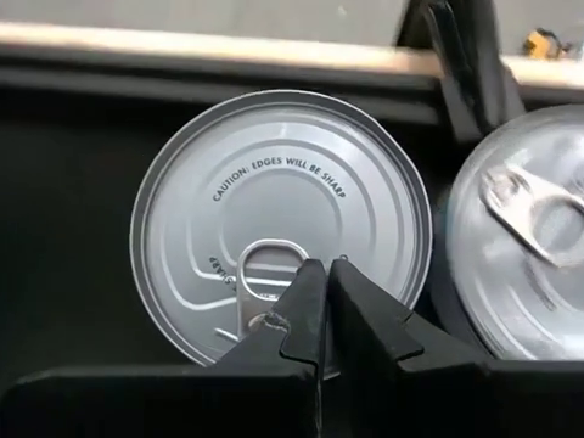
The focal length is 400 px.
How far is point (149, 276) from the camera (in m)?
0.112
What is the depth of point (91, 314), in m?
0.138
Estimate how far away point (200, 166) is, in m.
0.115
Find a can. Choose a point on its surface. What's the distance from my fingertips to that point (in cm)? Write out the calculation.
Where the fingertips would meet: at (336, 284), depth ≈ 10.9 cm
Can: at (281, 183), depth ≈ 11.2 cm
Forward = object depth − fingertip depth = 11.2 − 10.9 = 0.3 cm
Right of the fingertips ≈ -1.5 cm
Down from the fingertips ≈ -2.8 cm
Straight-line distance = √(forward² + right² + down²) = √(0.3² + (-1.5)² + (-2.8)²) = 3.2 cm
